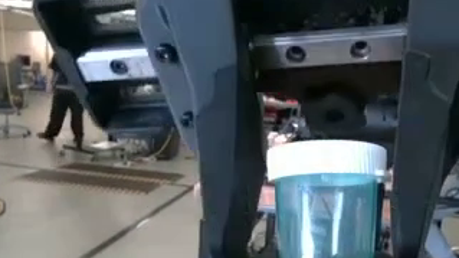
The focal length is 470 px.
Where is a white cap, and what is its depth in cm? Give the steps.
Position in the image: (320, 156)
Opposite edges: (266, 160), (386, 157)
Apparent size = √((386 − 266)² + (160 − 157)²) = 120 px
Physical size ≈ 2.7 cm
Depth = focal length × physical size / apparent size = 470 × 2.7 / 120 = 10.6 cm
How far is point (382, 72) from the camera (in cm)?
14.1
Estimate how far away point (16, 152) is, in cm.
524.5
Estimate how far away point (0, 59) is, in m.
5.141
